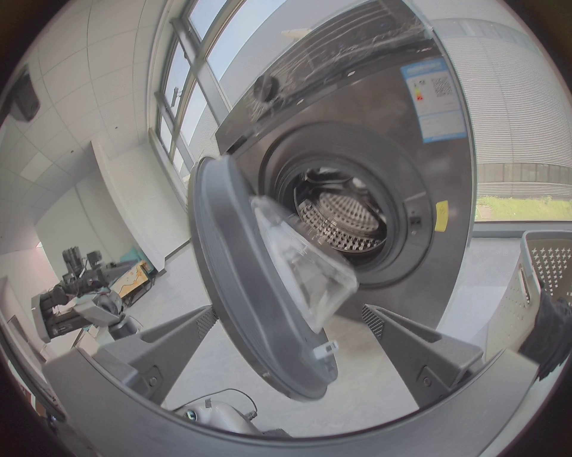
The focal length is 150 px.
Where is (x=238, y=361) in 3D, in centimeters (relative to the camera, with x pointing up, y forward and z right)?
(-62.5, 56.7, -22.3)

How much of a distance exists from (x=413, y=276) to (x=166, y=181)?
4.394 metres

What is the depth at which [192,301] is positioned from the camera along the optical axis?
119.4 centimetres

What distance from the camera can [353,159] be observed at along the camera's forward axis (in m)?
0.244

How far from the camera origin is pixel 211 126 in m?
1.481

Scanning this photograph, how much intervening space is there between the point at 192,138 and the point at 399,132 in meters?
2.616

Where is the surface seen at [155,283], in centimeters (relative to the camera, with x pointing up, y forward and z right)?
(-96.8, 215.0, -232.9)

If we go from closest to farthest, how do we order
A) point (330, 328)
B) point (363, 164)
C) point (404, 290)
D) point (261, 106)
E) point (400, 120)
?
point (400, 120), point (363, 164), point (261, 106), point (404, 290), point (330, 328)

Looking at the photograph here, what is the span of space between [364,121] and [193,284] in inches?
73.35

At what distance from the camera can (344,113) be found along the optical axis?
20.2 cm

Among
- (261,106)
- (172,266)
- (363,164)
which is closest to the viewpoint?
(363,164)

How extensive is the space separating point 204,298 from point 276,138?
134.9 cm

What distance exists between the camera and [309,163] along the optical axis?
0.997ft

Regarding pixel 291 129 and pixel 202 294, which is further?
pixel 202 294

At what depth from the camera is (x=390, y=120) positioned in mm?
168

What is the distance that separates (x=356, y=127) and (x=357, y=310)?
56.0 cm

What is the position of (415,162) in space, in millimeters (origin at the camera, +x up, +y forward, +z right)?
(100, 179, 193)

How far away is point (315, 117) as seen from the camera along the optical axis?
0.767 feet

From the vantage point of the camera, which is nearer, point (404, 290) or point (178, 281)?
point (404, 290)

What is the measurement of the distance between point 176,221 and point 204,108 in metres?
2.818

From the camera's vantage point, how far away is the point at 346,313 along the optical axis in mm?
549

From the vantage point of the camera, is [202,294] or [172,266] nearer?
[202,294]

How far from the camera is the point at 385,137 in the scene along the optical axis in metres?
0.188
